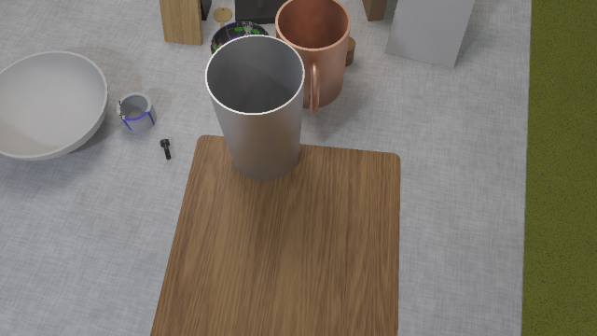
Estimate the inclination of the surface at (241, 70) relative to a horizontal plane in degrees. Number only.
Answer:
88
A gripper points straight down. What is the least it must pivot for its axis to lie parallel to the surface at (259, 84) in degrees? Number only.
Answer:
2
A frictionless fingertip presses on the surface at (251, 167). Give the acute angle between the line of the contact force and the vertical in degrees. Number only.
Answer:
87
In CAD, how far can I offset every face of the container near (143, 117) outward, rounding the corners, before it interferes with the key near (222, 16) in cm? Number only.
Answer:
14.6
